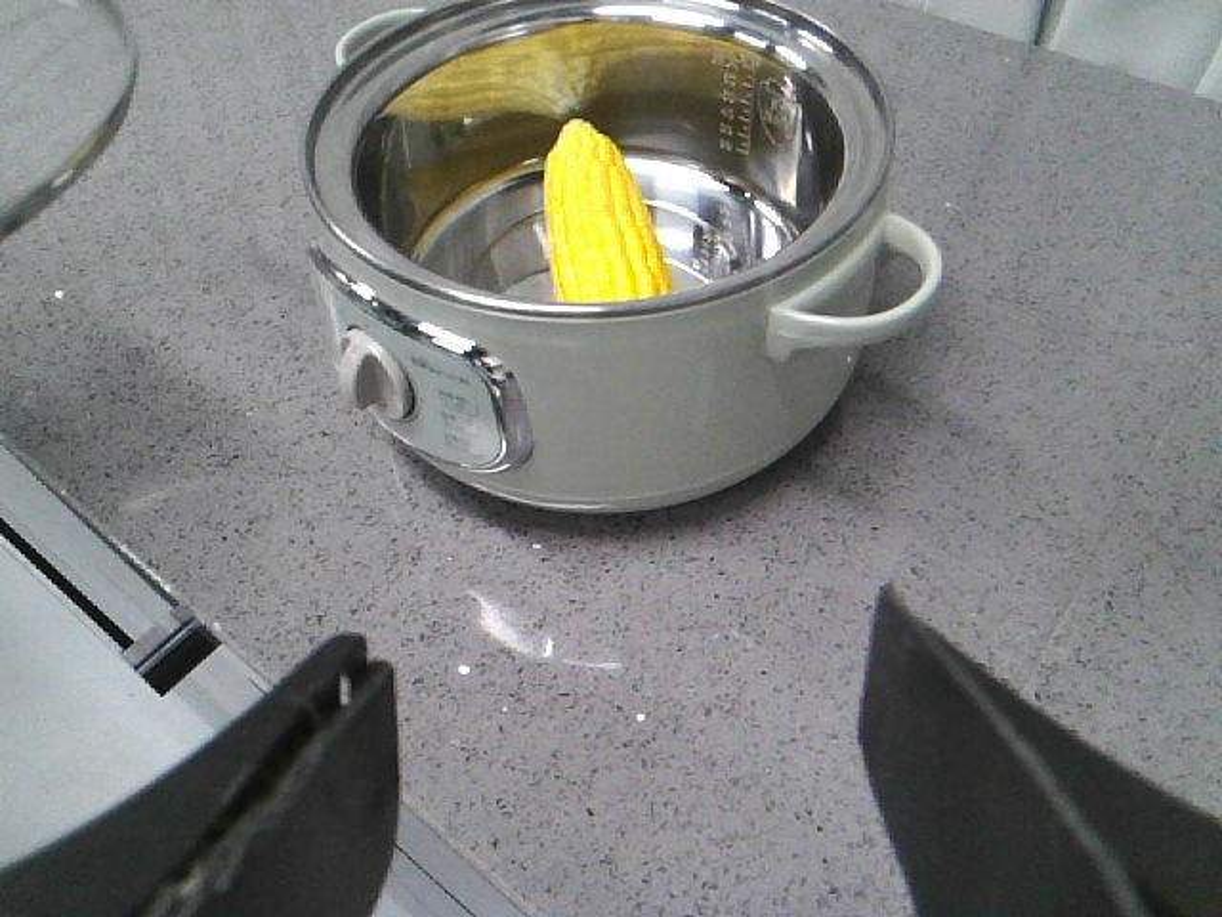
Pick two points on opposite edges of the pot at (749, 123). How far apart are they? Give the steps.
Physical size ≈ 23.7 cm
Edge pixels: (314, 255), (940, 255)
Apparent size = 940 − 314 = 626 px
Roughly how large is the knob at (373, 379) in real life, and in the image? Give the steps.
Physical size ≈ 3.8 cm
Edge pixels: (340, 347), (408, 414)
Apparent size = √((408 − 340)² + (414 − 347)²) = 95 px
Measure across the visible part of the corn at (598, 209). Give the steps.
Physical size ≈ 4.4 cm
Edge pixels: (547, 218), (643, 202)
Apparent size = √((643 − 547)² + (218 − 202)²) = 97 px
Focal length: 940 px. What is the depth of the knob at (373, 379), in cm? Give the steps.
Depth = focal length × physical size / apparent size = 940 × 3.8 / 95 = 37.6 cm
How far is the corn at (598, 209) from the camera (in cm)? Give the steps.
Depth = focal length × physical size / apparent size = 940 × 4.4 / 97 = 42.6 cm
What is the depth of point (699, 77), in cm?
46.0
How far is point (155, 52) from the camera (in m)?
0.702
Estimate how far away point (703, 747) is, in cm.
35.5
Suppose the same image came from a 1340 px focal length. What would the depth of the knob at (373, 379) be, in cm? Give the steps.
Depth = focal length × physical size / apparent size = 1340 × 3.8 / 95 = 53.6 cm
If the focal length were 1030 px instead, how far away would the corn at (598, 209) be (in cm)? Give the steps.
Depth = focal length × physical size / apparent size = 1030 × 4.4 / 97 = 46.7 cm
